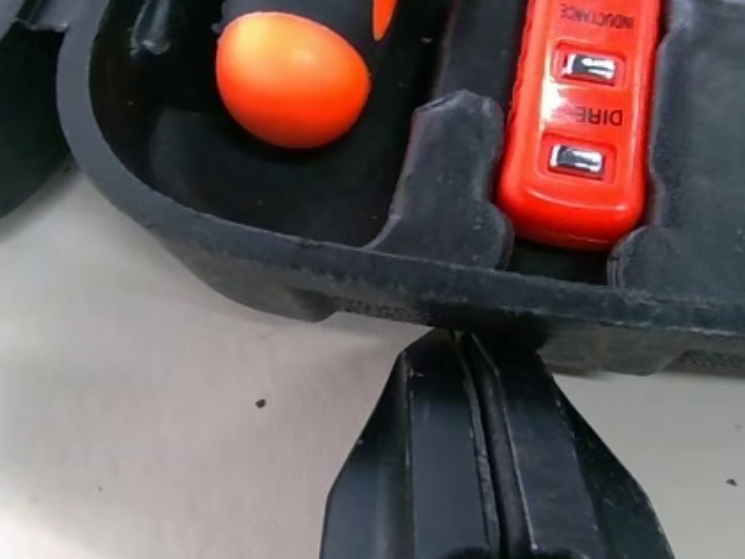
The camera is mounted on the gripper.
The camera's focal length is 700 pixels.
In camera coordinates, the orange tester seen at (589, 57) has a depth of 0.092 m.
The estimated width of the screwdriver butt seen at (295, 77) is 0.021 m.
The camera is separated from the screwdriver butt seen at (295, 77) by 0.093 m.
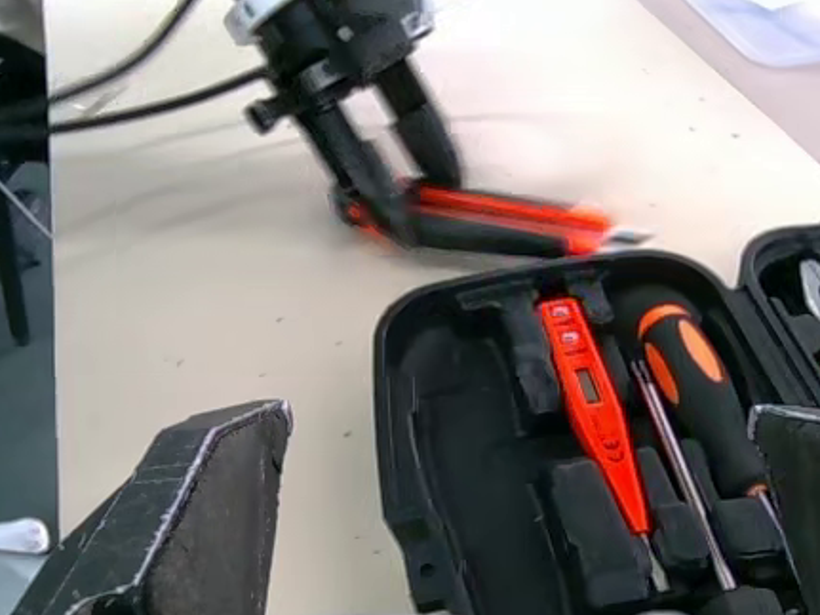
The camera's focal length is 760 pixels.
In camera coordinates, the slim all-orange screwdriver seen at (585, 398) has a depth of 0.270 m.
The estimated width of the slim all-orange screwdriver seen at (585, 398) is 0.019 m.
